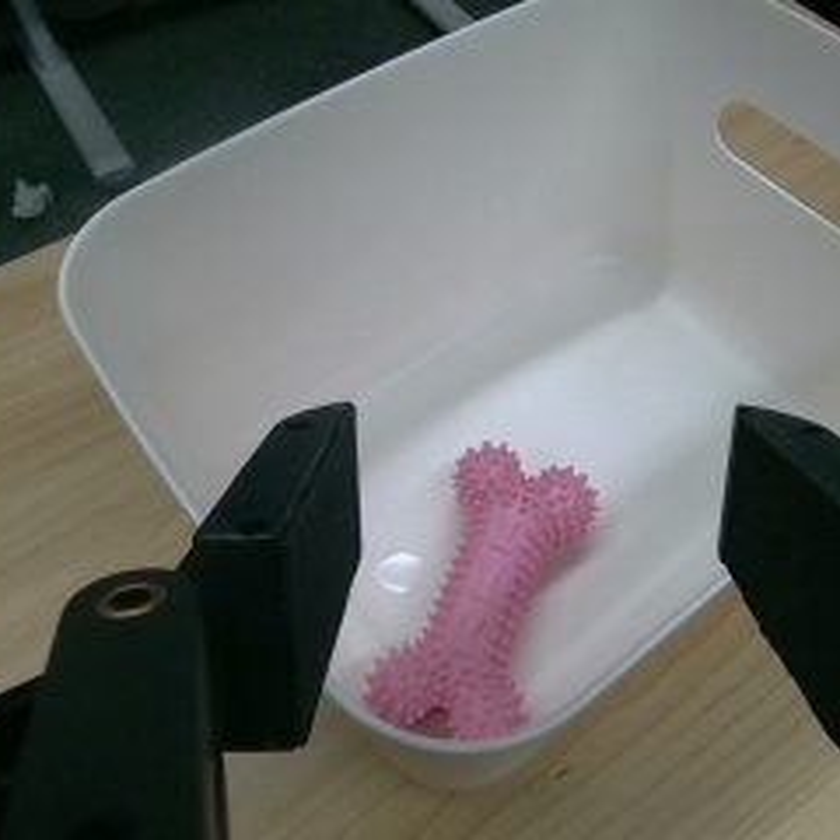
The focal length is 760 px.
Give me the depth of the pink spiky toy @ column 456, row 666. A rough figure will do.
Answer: I'd estimate 10 in.
